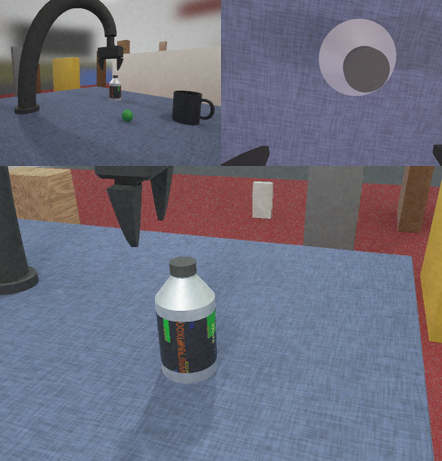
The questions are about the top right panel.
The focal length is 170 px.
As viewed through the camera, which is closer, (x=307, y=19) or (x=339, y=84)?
(x=339, y=84)

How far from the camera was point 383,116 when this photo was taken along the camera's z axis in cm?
28.1

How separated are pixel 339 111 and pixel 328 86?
0.149 feet

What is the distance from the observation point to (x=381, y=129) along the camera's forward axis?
0.288 m

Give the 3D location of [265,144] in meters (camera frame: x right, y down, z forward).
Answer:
(-0.113, 0.105, 0.296)

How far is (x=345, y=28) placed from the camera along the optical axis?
0.140 m

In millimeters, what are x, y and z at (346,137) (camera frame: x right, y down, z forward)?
(25, 91, 292)

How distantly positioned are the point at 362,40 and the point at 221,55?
21.9 cm

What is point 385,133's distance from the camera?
29.0 centimetres

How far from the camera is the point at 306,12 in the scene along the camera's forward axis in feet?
0.771

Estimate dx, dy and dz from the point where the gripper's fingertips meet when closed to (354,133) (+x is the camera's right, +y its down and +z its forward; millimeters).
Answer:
(27, 46, 191)

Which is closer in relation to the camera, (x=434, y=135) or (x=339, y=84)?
(x=339, y=84)

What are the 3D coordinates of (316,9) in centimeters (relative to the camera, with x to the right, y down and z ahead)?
(-2.0, -9.8, 23.4)

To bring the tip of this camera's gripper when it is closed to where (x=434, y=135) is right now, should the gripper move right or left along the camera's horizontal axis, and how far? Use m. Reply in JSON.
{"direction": "right", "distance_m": 0.161}

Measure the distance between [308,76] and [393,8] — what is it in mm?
152

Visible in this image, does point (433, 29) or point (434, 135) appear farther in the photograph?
point (434, 135)

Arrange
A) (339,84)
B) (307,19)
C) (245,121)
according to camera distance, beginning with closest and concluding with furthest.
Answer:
(339,84)
(307,19)
(245,121)

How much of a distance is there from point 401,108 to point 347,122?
0.089 m

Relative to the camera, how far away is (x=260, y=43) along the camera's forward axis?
0.247m

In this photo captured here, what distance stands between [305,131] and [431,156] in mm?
223

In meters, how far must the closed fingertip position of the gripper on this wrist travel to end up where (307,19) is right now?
0.191

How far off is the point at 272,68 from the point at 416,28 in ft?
0.699

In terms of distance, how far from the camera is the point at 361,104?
0.902ft

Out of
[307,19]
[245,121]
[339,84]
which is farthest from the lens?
[245,121]

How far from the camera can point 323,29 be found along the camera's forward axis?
24.1cm

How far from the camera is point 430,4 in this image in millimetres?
232

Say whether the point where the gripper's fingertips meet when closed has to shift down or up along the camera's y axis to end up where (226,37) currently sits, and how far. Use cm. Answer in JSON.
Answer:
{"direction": "up", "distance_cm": 10.1}
